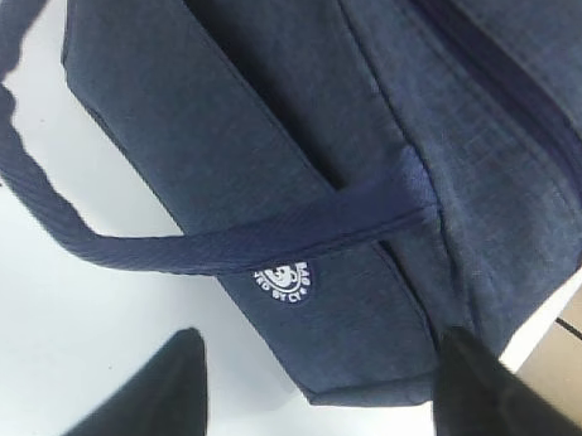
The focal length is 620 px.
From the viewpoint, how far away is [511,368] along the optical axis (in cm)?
37.6

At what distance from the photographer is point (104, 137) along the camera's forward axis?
0.338 meters

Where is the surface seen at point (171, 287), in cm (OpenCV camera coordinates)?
(-6.4, 3.7, 33.3)

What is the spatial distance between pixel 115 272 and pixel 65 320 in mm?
33

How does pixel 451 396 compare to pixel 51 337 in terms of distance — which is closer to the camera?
pixel 451 396

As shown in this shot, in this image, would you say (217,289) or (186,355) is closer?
(186,355)

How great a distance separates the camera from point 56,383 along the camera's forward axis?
0.312 metres

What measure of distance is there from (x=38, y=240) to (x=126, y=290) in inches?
1.99

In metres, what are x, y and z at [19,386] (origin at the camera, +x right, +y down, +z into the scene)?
(-0.131, 0.081, 0.308)

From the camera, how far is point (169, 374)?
97 mm

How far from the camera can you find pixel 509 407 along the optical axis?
3.42 inches

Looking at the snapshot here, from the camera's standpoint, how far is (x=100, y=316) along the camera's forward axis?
32.2 centimetres

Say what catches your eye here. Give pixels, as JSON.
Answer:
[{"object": "white logo", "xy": [282, 281]}]

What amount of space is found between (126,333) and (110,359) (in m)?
0.015

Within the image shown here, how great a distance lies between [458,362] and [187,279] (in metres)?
0.249

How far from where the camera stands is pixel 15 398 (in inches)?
12.05

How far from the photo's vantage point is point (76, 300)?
32.1 centimetres

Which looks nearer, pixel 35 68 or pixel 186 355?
pixel 186 355
